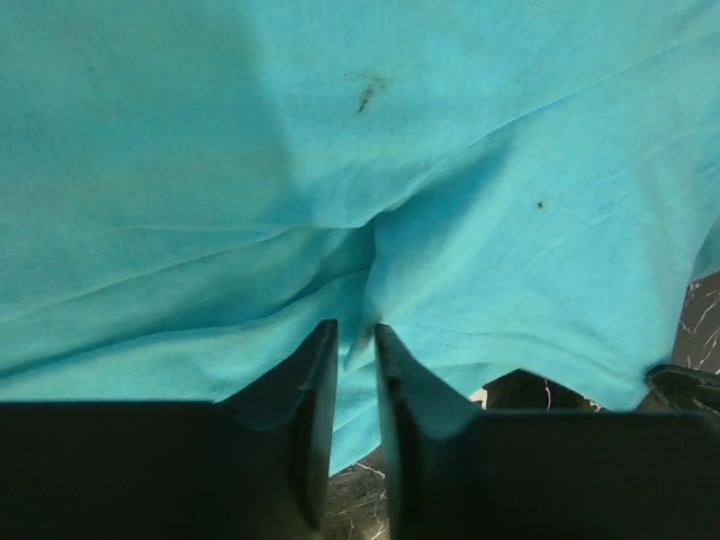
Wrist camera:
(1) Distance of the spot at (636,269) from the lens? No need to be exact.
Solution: The camera is 20 cm from the spot at (636,269).
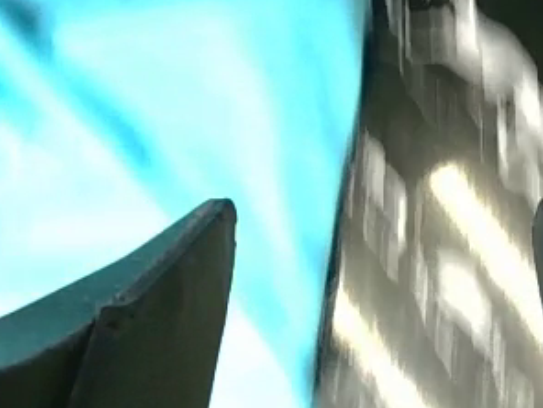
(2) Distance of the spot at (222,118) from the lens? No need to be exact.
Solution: The camera is 23 cm from the spot at (222,118).
